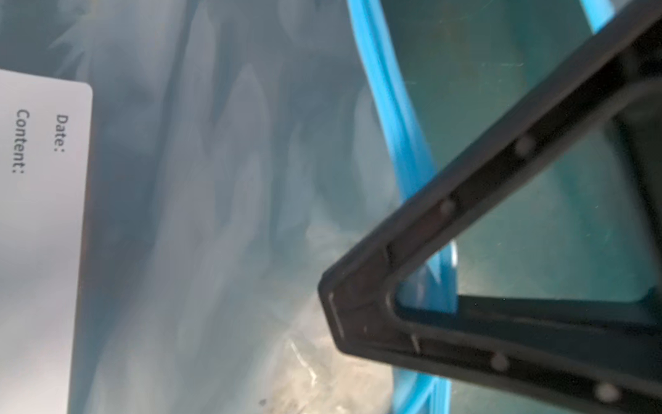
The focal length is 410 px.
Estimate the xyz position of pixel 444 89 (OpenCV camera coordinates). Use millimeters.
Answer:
(54, -52, 193)

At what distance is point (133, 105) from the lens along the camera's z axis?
155 millimetres

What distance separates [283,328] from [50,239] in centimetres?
9.0

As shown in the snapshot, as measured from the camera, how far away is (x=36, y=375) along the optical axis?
15.0cm

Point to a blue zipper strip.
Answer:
(375,55)

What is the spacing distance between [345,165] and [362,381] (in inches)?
3.50

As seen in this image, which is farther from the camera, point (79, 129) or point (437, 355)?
point (79, 129)

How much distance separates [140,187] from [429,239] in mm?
121

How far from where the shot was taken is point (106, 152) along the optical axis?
6.04 inches

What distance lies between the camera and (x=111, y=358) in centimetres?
15.7

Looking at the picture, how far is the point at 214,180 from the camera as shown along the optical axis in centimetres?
16.4

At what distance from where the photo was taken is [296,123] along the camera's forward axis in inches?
6.81

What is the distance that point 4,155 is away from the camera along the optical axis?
0.144 metres

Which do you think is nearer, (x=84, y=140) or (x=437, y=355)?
(x=437, y=355)

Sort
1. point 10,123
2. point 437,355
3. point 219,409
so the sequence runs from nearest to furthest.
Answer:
point 437,355 < point 10,123 < point 219,409

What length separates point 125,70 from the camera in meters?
0.154

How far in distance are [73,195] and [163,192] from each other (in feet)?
0.097

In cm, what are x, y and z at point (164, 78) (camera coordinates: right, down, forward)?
(-6.3, -4.6, 15.8)
